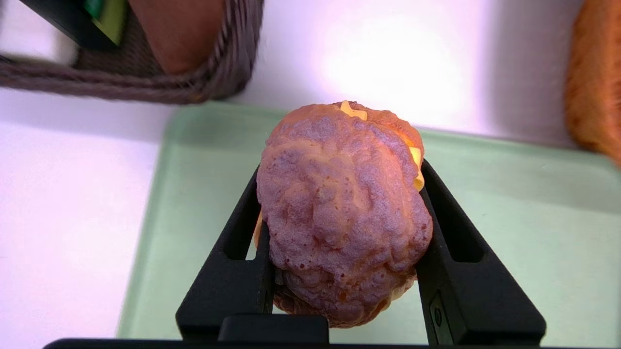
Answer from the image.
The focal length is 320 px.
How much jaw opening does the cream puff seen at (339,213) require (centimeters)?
about 5.1 cm
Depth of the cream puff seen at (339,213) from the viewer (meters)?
about 0.083 m
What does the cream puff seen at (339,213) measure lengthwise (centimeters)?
about 7.6 cm
